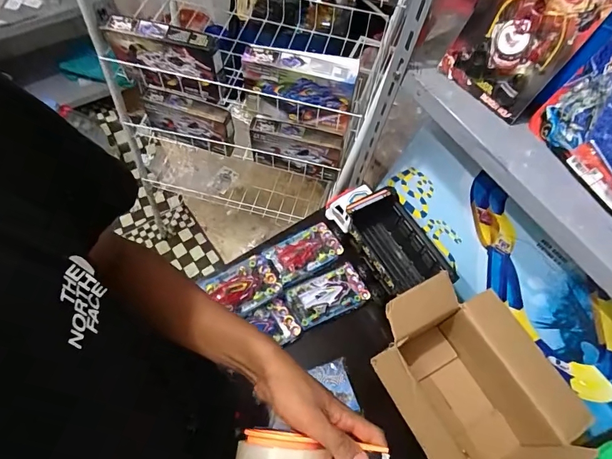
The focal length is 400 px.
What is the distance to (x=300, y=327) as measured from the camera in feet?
2.813

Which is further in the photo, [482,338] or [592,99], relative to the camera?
[482,338]

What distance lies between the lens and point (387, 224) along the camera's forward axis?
903 mm

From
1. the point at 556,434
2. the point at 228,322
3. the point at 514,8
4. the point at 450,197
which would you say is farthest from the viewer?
the point at 450,197

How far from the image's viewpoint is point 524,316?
0.875 metres

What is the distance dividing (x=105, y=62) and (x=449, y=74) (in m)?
0.743

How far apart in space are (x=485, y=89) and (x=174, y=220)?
1499 millimetres

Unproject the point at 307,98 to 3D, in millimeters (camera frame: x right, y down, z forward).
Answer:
(3, -277, 852)

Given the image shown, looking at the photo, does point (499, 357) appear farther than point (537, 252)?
No

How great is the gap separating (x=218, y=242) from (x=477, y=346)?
1295mm

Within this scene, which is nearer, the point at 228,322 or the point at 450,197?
the point at 228,322

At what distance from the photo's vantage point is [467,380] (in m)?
0.840

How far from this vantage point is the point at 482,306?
2.571 feet

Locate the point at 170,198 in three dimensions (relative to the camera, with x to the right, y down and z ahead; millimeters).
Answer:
(-621, -142, 1851)

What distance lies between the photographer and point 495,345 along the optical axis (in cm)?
75.5

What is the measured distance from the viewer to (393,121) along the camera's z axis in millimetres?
1449

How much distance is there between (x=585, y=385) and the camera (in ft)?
2.666

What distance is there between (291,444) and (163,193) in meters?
1.647

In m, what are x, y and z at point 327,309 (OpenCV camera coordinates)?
(0.047, 0.174, 0.871)

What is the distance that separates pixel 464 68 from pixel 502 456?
27.90 inches

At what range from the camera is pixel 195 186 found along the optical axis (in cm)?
139.5

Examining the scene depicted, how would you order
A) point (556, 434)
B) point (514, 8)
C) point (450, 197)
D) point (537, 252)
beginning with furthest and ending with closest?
1. point (450, 197)
2. point (537, 252)
3. point (556, 434)
4. point (514, 8)

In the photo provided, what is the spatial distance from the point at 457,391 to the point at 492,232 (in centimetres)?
34.4
